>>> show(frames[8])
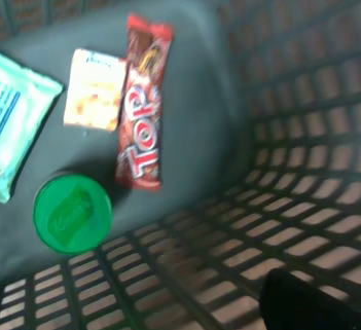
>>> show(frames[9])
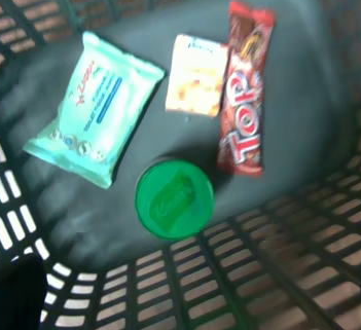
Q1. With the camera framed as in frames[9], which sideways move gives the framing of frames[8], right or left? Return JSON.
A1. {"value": "right"}

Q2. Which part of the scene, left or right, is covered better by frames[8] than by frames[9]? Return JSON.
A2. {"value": "right"}

